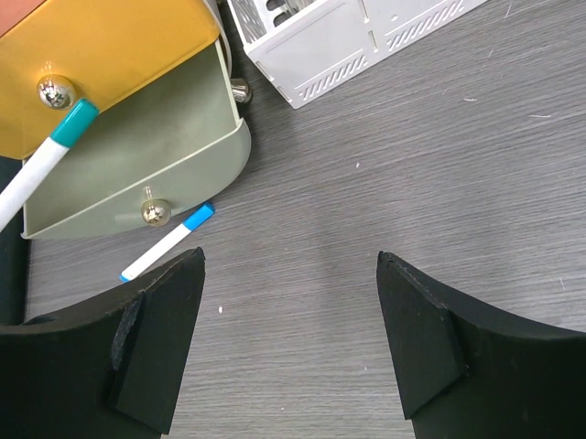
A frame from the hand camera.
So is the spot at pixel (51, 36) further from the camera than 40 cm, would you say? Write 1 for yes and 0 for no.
0

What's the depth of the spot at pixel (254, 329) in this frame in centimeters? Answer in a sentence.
The camera is 30.2 cm from the spot at pixel (254, 329).

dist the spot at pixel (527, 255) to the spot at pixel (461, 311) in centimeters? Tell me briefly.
Close to 18.8 cm.

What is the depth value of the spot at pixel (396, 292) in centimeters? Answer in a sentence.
I'd estimate 12.5 cm.

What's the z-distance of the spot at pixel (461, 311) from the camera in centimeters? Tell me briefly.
About 8.6 cm.

